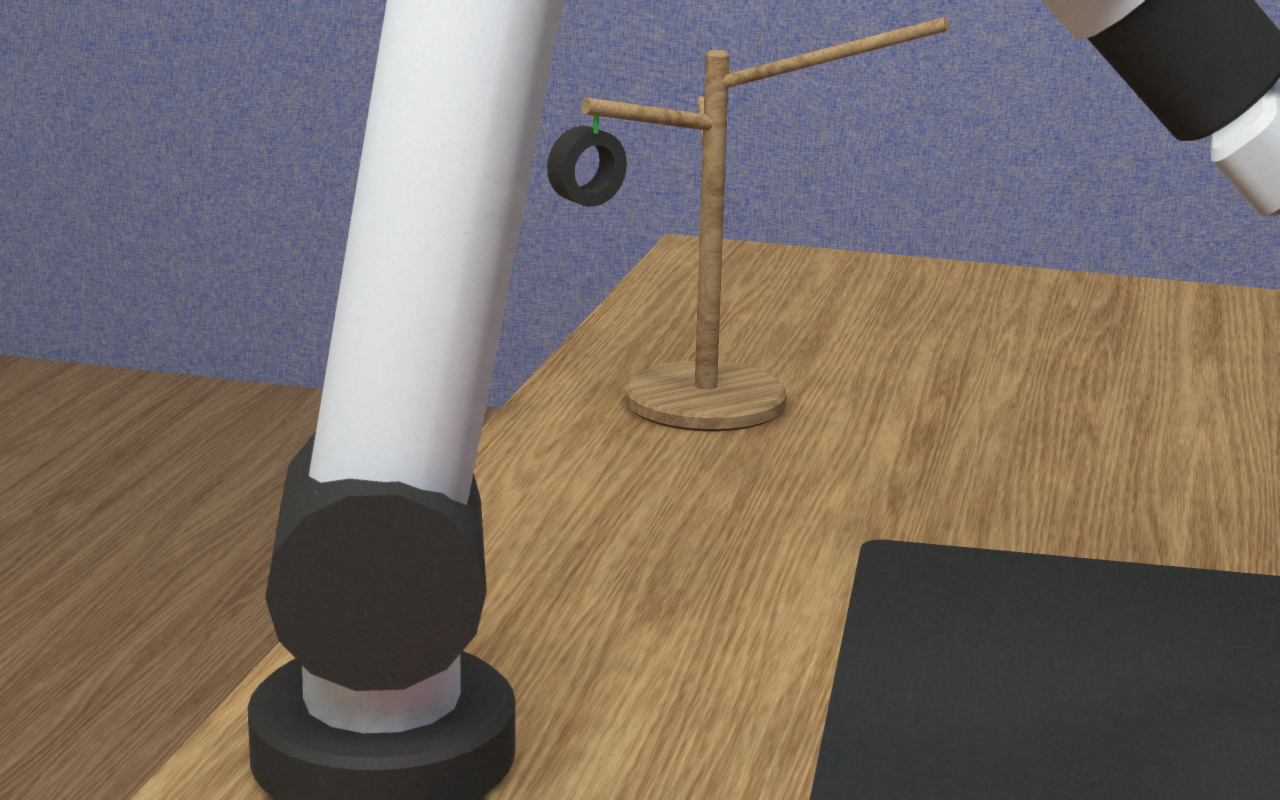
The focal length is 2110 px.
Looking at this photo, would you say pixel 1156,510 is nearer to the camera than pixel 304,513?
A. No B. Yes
A.
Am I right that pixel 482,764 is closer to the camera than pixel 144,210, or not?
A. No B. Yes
B.
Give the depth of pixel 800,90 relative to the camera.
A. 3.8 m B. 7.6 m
A.
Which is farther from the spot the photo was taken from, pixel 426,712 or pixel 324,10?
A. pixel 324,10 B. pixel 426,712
A.
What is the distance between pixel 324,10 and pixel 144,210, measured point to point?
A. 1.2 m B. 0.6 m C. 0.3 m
B.
